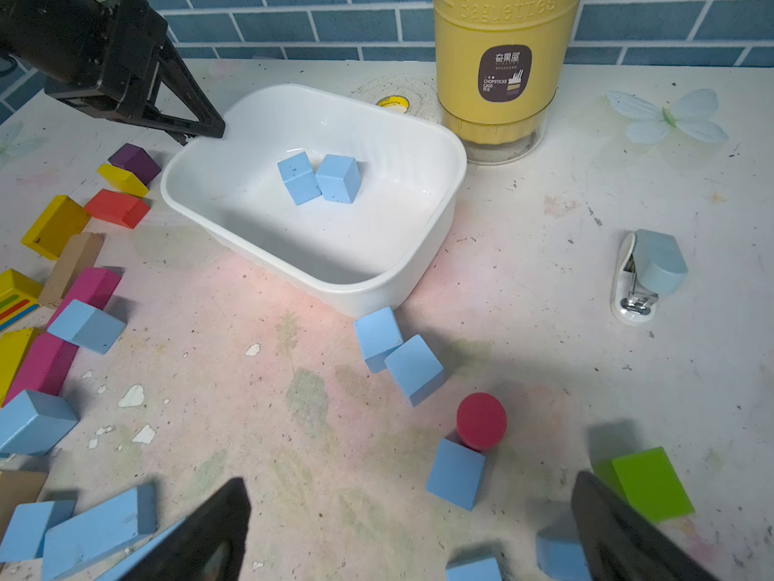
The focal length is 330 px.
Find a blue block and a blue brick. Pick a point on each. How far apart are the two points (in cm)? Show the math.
Blue block: pixel (118, 523), depth ~ 21.0 cm
Blue brick: pixel (415, 368), depth ~ 21.7 cm
Gap in the image plane ~ 21.4 cm
Depth gap = 21.7 - 21.0 = 0.7 cm
Distance = sqrt(gap in the image plane**2 + depth gap**2) = sqrt(21.4**2 + 0.7**2) = 21.4 cm
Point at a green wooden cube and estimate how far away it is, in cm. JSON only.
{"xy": [641, 477], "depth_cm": 17.5}
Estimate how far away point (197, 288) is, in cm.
30.8
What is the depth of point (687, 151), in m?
0.32
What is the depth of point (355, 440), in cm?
22.9
